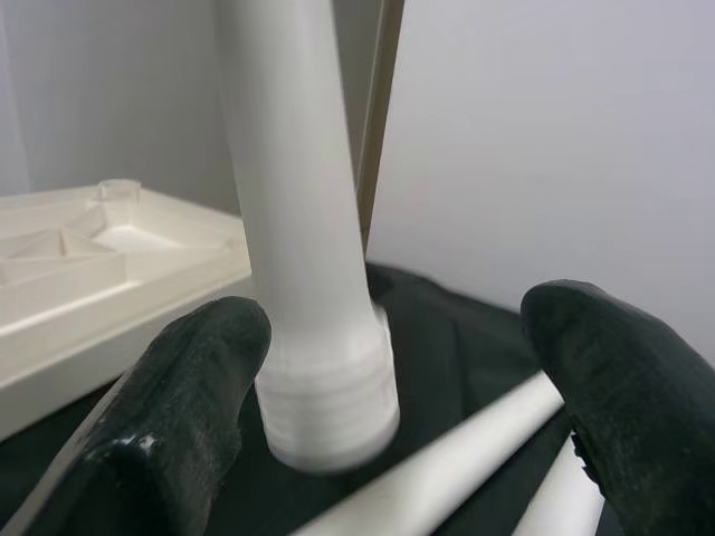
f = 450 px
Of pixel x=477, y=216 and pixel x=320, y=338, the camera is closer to pixel x=320, y=338.
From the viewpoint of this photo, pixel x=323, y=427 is 14.0 centimetres away.
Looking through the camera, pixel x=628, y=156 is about 45.9 centimetres away.
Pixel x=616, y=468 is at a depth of 7.0 centimetres.
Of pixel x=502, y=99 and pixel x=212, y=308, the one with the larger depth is pixel x=502, y=99.
